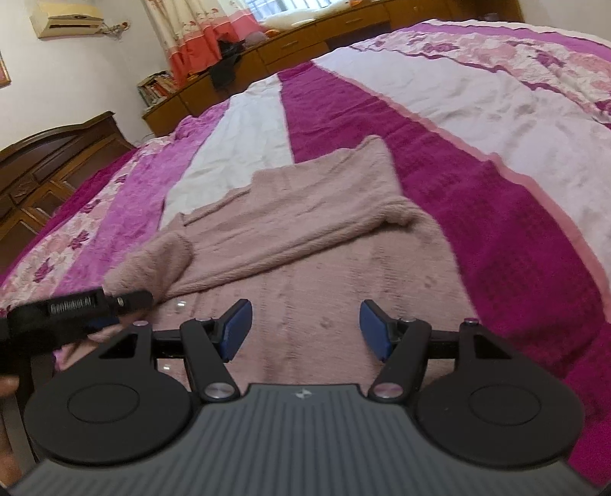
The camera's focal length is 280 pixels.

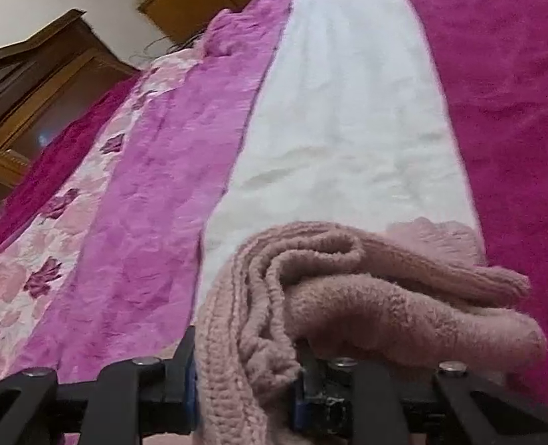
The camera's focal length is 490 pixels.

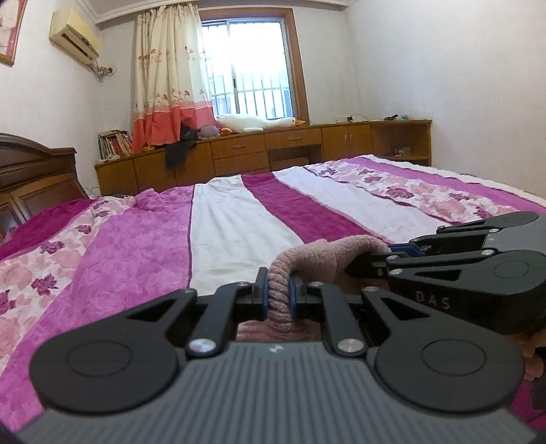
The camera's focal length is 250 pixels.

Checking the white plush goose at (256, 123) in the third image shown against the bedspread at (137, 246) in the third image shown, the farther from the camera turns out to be the white plush goose.
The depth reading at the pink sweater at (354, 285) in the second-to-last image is 0.137m.
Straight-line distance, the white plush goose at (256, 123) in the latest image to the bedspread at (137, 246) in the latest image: 2.126m.
